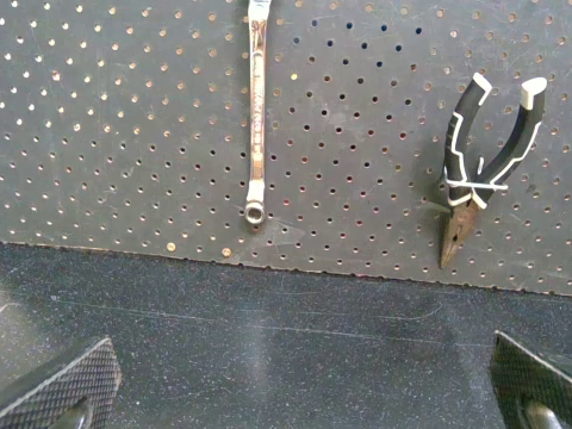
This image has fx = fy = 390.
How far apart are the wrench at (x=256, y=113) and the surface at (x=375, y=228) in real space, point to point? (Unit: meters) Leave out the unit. 0.141
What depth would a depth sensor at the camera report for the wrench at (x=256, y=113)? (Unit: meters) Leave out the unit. 0.307
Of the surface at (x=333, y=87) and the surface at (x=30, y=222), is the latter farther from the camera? Yes
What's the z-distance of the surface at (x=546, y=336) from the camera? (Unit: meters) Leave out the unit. 0.301
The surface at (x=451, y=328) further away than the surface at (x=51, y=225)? No
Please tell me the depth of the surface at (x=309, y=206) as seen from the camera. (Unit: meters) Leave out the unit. 0.338
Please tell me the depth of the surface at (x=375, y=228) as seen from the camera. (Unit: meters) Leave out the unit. 0.339
